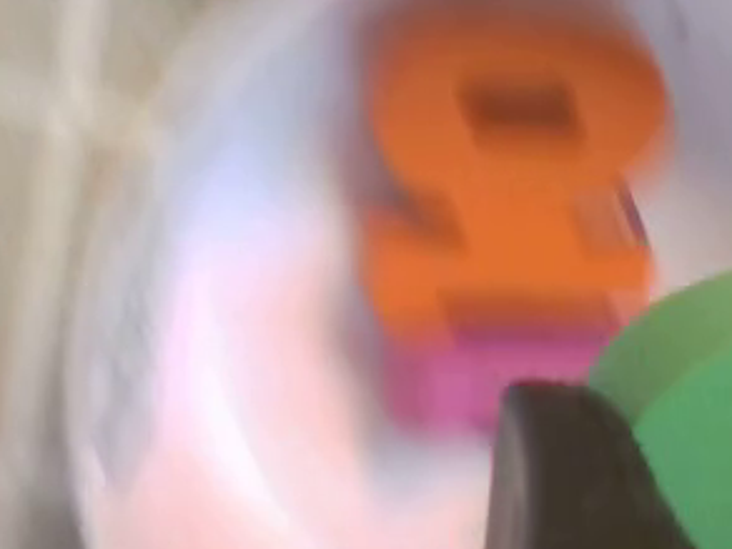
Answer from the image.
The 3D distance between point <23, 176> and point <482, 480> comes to 7.6 cm.
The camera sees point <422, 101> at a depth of 19.5 cm.
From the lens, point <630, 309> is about 20.3 cm away.
